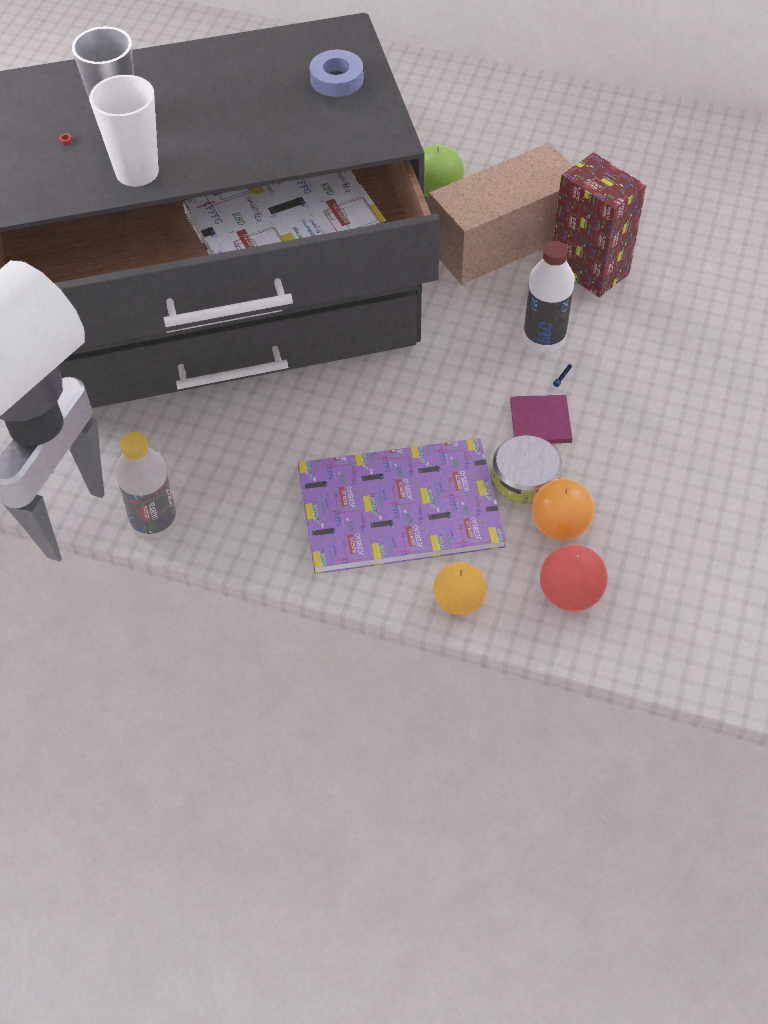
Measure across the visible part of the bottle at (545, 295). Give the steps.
Physical size ≈ 5.5 cm
Edge pixels: (528, 293), (571, 299)
Apparent size = √((571 − 528)² + (299 − 293)²) = 43 px
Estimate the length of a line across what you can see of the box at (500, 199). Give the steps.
Physical size ≈ 13.1 cm
Edge pixels: (487, 168), (524, 256)
Apparent size = √((524 − 487)² + (256 − 168)²) = 95 px
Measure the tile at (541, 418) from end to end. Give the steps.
Physical size ≈ 7.4 cm
Edge pixels: (512, 420), (569, 418)
Apparent size = √((569 − 512)² + (420 − 418)²) = 57 px
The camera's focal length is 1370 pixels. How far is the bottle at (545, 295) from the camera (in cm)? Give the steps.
Distance = focal length × physical size ÷ apparent size = 1370 × 5.5 ÷ 43 = 175.2 cm
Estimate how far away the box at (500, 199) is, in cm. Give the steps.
Distance = focal length × physical size ÷ apparent size = 1370 × 13.1 ÷ 95 = 188.9 cm
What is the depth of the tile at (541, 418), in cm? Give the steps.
Distance = focal length × physical size ÷ apparent size = 1370 × 7.4 ÷ 57 = 177.9 cm
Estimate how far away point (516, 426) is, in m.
1.724
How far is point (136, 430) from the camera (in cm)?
173.6
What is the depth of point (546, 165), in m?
1.869
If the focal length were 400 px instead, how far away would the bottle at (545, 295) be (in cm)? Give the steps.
Distance = focal length × physical size ÷ apparent size = 400 × 5.5 ÷ 43 = 51.2 cm
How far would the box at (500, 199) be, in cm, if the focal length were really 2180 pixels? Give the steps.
Distance = focal length × physical size ÷ apparent size = 2180 × 13.1 ÷ 95 = 300.6 cm
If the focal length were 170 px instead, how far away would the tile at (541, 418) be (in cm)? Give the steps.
Distance = focal length × physical size ÷ apparent size = 170 × 7.4 ÷ 57 = 22.1 cm
